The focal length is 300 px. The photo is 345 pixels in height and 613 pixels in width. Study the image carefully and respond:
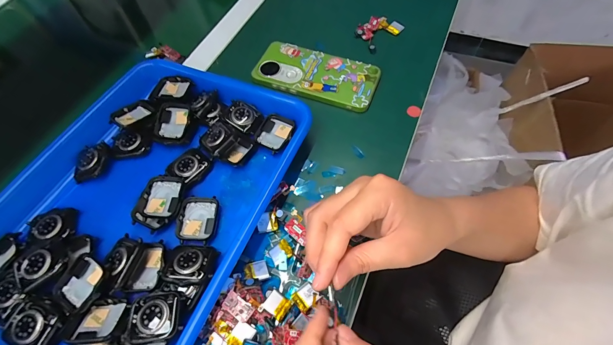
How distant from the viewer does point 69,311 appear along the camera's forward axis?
0.817 ft

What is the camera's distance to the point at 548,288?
219 mm

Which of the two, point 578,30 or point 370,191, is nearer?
point 370,191

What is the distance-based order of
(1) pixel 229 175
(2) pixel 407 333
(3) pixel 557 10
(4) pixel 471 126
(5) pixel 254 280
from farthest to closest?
(3) pixel 557 10 > (4) pixel 471 126 > (2) pixel 407 333 > (1) pixel 229 175 > (5) pixel 254 280

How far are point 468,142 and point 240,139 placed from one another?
61.6 cm

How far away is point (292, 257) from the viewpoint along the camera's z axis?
11.13 inches

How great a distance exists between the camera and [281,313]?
0.256 metres

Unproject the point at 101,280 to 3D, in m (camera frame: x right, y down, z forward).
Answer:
(-0.169, 0.090, 0.252)

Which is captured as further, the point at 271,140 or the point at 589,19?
the point at 589,19

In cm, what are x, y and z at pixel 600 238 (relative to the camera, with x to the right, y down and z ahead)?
(19.9, 4.5, 20.6)

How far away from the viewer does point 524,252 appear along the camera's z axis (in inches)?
12.28

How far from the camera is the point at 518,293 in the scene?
24.6cm

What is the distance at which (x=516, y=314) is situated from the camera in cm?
24.1

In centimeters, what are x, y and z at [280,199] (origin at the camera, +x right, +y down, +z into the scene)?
(-2.6, 2.7, 30.6)

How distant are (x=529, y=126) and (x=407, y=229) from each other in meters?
0.712

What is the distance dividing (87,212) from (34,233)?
4.5 centimetres

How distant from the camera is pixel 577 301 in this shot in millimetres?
197

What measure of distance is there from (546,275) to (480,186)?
493 millimetres

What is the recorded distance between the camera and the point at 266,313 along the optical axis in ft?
0.837

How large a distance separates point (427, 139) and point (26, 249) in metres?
0.743

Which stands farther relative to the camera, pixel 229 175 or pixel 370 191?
pixel 229 175

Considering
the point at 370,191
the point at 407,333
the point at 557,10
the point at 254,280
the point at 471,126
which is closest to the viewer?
the point at 370,191

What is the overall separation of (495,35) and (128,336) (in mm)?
1267
